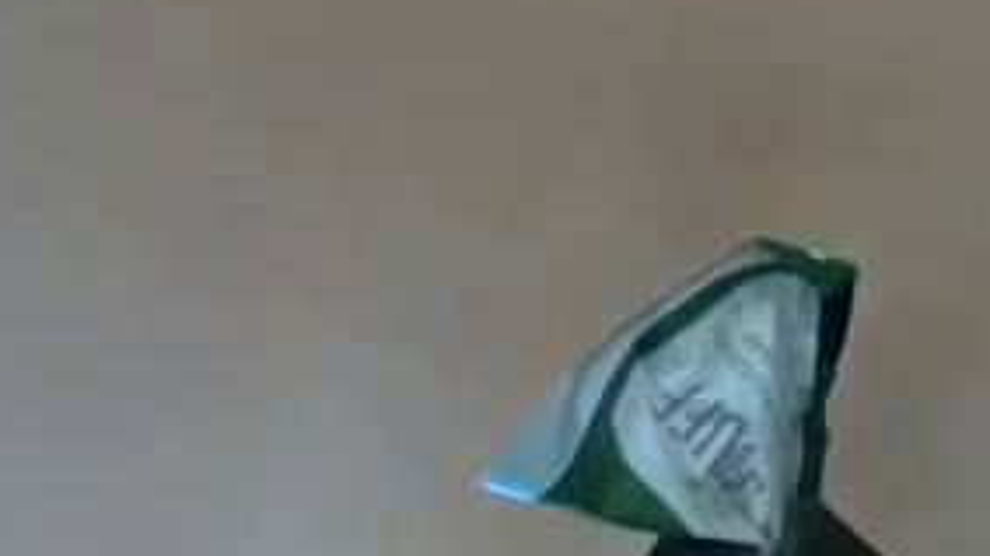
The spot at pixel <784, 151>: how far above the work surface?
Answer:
Roughly 0cm.
